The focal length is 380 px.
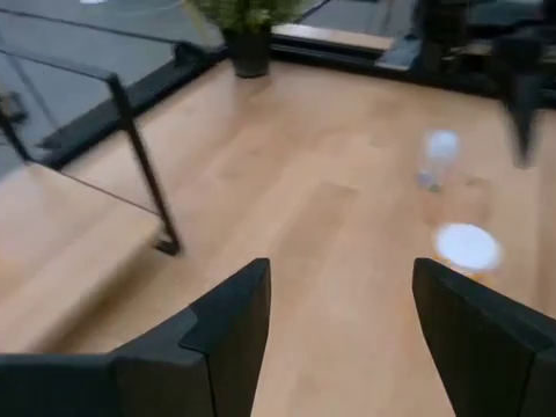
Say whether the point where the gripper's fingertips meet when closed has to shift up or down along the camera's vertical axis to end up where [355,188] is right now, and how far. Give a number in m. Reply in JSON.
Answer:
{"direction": "up", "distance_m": 0.043}

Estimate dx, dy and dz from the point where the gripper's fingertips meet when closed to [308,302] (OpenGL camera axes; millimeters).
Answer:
(9, -61, -214)

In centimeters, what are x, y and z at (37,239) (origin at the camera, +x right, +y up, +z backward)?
(-20.8, -2.7, -33.8)

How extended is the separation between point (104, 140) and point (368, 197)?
0.36m

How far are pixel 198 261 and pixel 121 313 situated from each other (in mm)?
79

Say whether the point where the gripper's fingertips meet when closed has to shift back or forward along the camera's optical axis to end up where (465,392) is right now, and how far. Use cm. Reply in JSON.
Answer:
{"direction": "back", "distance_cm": 3.4}

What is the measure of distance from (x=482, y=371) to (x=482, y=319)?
0.41 inches

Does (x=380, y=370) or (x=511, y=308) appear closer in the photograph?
(x=511, y=308)

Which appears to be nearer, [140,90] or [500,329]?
[500,329]

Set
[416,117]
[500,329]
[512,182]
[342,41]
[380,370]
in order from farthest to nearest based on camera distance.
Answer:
[342,41] > [416,117] > [512,182] > [380,370] > [500,329]

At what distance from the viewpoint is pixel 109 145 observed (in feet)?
1.71

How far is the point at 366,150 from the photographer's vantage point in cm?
47.7

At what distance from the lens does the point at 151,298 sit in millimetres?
338

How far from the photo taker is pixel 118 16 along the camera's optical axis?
346.5 centimetres

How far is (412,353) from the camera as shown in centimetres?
28.1

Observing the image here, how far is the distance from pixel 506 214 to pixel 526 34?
0.22m

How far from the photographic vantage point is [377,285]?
0.33 metres

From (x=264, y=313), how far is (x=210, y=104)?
21.13 inches

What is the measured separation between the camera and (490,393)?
0.07 metres

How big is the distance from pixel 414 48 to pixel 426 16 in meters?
0.09

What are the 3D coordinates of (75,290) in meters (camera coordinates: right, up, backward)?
(-0.153, -0.062, -0.295)

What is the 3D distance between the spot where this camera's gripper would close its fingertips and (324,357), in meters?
0.20

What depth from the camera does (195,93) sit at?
24.26 inches

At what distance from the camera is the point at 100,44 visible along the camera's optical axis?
9.958 feet

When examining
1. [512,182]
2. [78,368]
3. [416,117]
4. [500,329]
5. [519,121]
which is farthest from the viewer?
[416,117]

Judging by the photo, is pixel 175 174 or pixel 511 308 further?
pixel 175 174

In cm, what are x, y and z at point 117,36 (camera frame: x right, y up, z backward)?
(-130.5, 140.6, -316.4)
